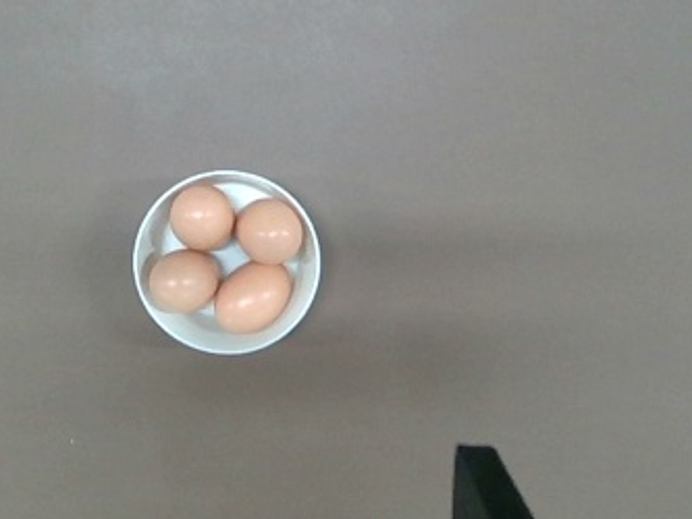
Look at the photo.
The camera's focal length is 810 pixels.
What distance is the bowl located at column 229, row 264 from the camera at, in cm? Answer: Close to 53.9 cm.
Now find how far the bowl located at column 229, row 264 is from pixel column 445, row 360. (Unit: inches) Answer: Straight line: 6.6 in.
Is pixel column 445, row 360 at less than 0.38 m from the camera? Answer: No
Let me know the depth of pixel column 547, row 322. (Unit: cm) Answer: Roughly 58.8 cm from the viewpoint.
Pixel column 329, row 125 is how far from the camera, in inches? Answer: I'd say 21.5 in.
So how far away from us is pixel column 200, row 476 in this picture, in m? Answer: Approximately 0.589 m.
